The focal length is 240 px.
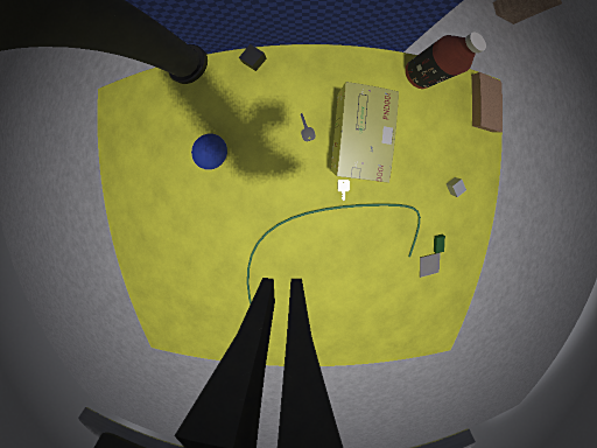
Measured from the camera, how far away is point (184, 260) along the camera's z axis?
1.774ft

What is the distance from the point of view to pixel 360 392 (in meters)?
1.900

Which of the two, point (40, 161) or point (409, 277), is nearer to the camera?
point (409, 277)

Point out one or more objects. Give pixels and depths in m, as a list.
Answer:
- block (253,57): 0.370 m
- key (343,187): 0.474 m
- ball (209,152): 0.396 m
- bottle (443,60): 0.263 m
- cube (456,187): 0.437 m
- box (365,132): 0.351 m

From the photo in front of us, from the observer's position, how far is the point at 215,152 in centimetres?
40.1

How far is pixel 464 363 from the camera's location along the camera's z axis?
1808mm

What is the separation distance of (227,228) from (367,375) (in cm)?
202.3

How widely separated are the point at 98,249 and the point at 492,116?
2.424 m

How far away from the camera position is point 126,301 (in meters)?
1.654

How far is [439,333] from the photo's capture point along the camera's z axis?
23.51 inches

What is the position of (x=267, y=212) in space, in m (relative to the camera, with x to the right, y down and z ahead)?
(-0.064, -0.023, 0.498)

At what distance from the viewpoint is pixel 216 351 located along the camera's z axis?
25.03 inches

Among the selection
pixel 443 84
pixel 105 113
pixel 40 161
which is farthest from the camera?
pixel 40 161

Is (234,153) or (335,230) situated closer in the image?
(234,153)

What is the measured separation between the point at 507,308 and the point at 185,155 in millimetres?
2695

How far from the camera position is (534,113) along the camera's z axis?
1068 mm

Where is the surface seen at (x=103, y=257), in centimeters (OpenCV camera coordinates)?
(-162.5, 27.7, 153.0)

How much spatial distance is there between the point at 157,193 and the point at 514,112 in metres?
2.098
